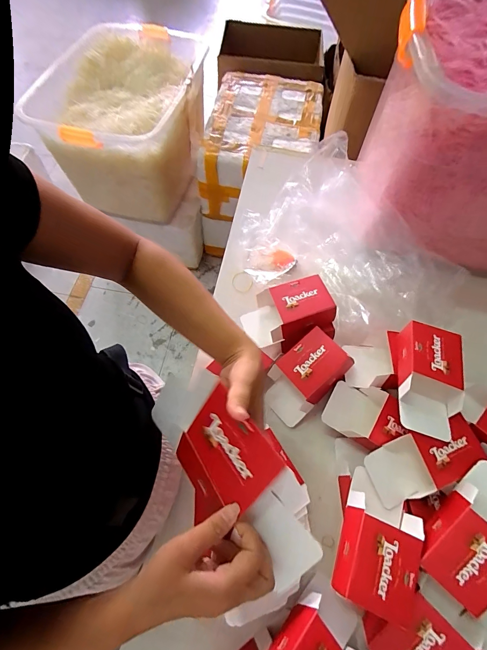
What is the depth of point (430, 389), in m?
0.456
